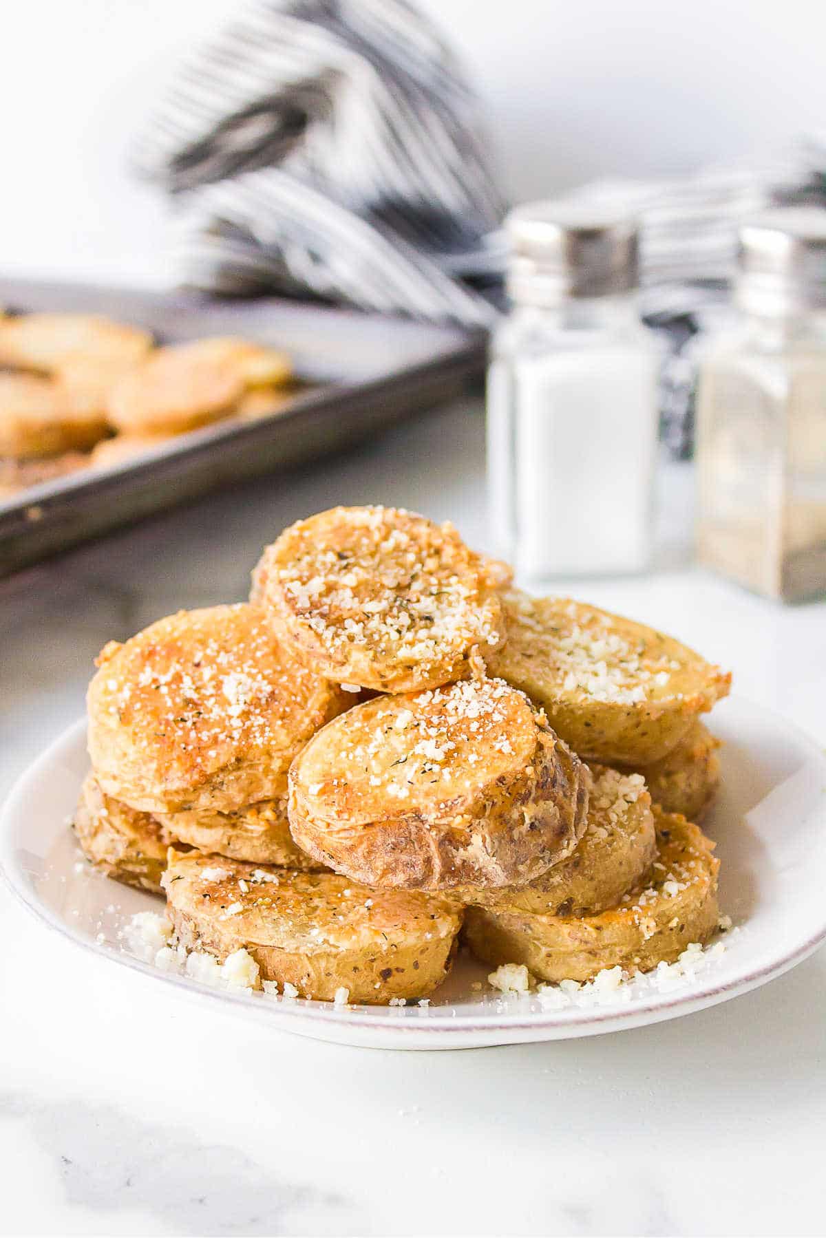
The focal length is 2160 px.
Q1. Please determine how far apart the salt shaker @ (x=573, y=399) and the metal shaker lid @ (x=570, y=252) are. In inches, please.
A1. roughly 1.8 in

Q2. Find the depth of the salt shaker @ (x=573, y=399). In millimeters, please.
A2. That's 601 mm.

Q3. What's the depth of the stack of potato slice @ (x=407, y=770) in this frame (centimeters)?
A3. Depth: 39.5 cm.

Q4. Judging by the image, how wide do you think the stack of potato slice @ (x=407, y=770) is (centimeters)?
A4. 11.8 cm wide.

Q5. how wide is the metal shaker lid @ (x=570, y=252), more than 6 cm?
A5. No

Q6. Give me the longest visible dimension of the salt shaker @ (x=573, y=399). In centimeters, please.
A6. About 10.3 cm, I think.

